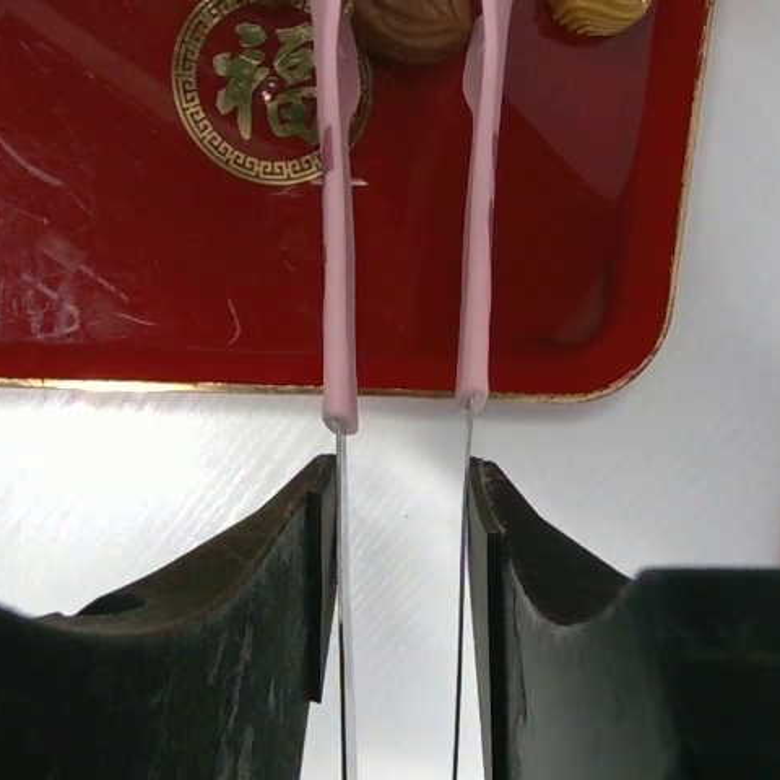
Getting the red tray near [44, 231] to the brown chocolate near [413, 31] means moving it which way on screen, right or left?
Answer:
Right
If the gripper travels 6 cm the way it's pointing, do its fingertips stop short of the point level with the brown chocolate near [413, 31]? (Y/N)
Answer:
Y
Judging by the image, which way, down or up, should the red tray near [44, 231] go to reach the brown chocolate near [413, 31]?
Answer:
Up
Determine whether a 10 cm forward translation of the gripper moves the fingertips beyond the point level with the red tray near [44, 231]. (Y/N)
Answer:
Y
